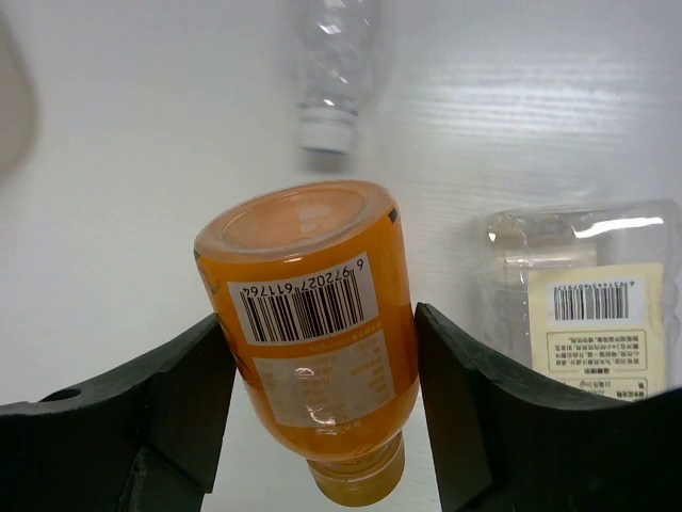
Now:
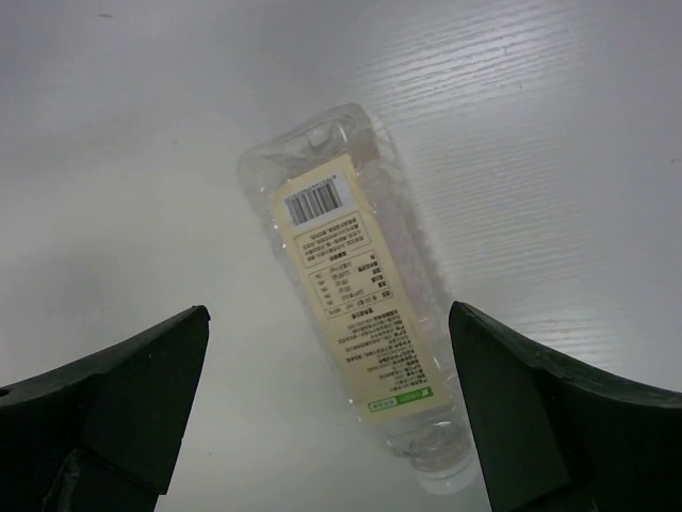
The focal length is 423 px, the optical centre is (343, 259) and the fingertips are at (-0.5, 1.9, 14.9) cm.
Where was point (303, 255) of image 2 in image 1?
[551, 356]
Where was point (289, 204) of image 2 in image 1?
[557, 293]
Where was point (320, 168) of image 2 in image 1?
[619, 267]
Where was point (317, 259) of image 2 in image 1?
[567, 366]
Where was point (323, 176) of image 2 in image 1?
[617, 277]
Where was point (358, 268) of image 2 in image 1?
[617, 392]
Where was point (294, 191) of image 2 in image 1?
[571, 281]
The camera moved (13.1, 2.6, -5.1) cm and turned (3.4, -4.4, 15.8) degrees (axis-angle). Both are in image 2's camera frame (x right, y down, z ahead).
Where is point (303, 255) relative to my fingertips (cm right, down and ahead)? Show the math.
In image 1: (551, 356)
Lens distortion: small
Corrected for the turn = (551, 356) rotated by (-3.4, 4.4, -15.8) degrees = (619, 319)
Parallax in x = 619 - 303 = 316 px
Pixels from centre = 619 - 343 = 276 px
Depth = (focal length * move right - pixels from centre * move ahead) / parallax = (423 * 13.1 - 276 * (-5.1)) / 316 = (5541.3 - (-1407.6)) / 316 = 6948.9 / 316 = 22.0 cm
Right of the camera = (x - centre x) * depth / focal length = (303 - 343) * 22.0 / 423 = -2.1 cm
Down from the camera = (y - centre y) * depth / focal length = (255 - 259) * 22.0 / 423 = -0.2 cm
Offset = (right, down, depth) - fingertips = (-2.1, -0.2, 22.0) - (-0.5, 1.9, 14.9) = (-1.6, -2.1, 7.1) cm
Would closing now pinch that exact spot? no
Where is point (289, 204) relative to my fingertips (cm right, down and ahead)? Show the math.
In image 1: (557, 293)
Lens distortion: small
Corrected for the turn = (557, 293) rotated by (-3.4, 4.4, -15.8) degrees = (605, 253)
Parallax in x = 605 - 289 = 316 px
Pixels from centre = 605 - 343 = 262 px
Depth = (focal length * move right - pixels from centre * move ahead) / parallax = (423 * 13.1 - 262 * (-5.1)) / 316 = (5541.3 - (-1336.2)) / 316 = 6877.5 / 316 = 21.8 cm
Right of the camera = (x - centre x) * depth / focal length = (289 - 343) * 21.8 / 423 = -2.8 cm
Down from the camera = (y - centre y) * depth / focal length = (204 - 259) * 21.8 / 423 = -2.8 cm
Offset = (right, down, depth) - fingertips = (-2.8, -2.8, 21.8) - (-0.5, 1.9, 14.9) = (-2.3, -4.7, 6.9) cm
Would closing now pinch that exact spot? no
